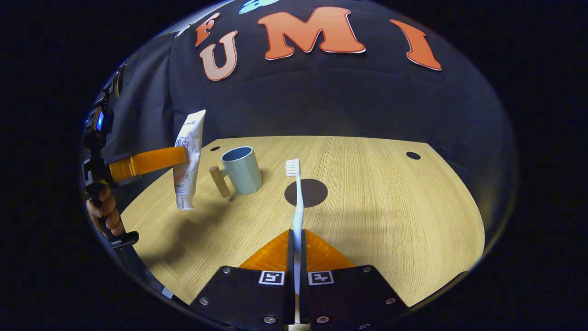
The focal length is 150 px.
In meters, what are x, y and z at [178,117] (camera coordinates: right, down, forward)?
(-0.719, -0.363, 0.638)

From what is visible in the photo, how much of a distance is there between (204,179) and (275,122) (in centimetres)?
40.4

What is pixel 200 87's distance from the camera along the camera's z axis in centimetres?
56.7

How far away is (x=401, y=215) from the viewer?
0.701ft

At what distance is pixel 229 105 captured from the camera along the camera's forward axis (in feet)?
2.074

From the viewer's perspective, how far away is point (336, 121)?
523 millimetres

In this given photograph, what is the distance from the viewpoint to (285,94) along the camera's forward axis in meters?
0.509

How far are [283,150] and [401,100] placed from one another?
48.4 centimetres

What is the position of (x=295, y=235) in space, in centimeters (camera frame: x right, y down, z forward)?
(0.0, 7.0, 12.6)

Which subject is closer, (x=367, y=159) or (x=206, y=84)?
(x=367, y=159)

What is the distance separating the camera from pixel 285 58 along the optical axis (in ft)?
1.289

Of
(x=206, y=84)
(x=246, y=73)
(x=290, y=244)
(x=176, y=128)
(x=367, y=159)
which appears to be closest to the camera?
(x=290, y=244)

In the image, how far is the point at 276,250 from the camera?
97mm

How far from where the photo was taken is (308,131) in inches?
23.76

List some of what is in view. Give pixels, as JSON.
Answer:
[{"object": "toothbrush", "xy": [297, 202]}]

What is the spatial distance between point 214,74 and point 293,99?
0.471 m

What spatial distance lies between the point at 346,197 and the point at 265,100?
0.537 metres

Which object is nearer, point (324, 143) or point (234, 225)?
point (234, 225)
